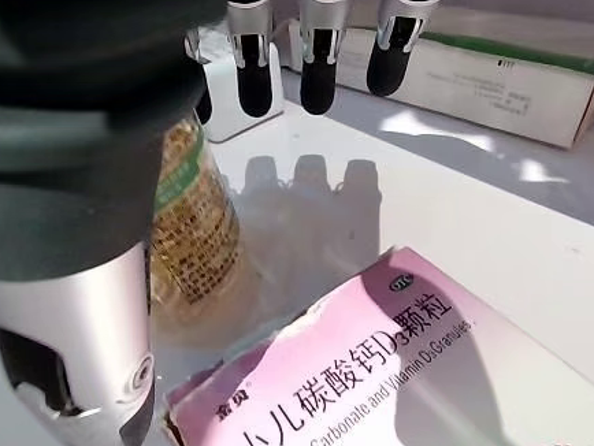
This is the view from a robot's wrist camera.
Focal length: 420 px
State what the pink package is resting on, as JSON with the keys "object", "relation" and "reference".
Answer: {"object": "pink package", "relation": "on", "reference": "white surface"}
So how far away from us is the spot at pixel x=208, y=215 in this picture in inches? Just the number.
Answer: 4.8
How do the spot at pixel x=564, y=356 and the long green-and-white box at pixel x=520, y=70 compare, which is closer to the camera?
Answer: spot at pixel x=564, y=356
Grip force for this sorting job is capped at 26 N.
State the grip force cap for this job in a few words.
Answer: 26 N
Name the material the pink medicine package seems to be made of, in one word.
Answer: Cardboard
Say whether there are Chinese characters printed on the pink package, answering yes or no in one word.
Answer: Yes
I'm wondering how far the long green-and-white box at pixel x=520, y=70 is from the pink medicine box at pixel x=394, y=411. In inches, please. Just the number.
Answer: 6.5
